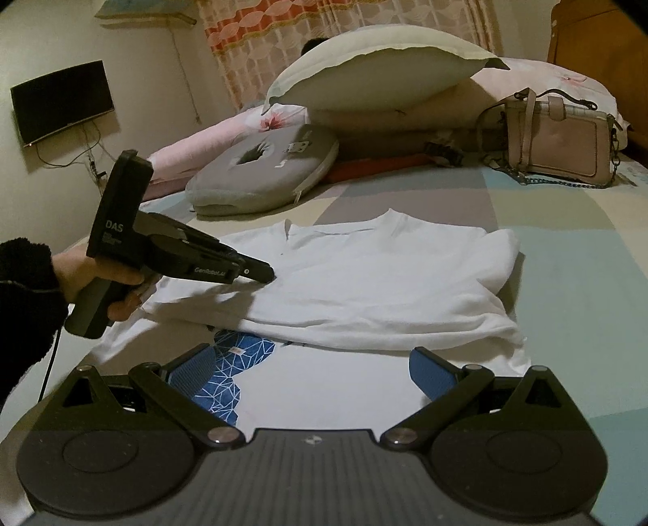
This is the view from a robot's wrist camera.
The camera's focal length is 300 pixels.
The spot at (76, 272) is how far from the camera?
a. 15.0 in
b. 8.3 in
b. 8.3 in
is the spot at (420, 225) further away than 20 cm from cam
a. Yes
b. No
a. Yes
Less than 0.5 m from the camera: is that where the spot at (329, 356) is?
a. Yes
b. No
a. Yes
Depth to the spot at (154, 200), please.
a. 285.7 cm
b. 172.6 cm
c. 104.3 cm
c. 104.3 cm
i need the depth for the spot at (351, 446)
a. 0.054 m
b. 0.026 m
a. 0.054 m
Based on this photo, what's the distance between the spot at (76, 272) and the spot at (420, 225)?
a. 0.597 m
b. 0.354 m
b. 0.354 m
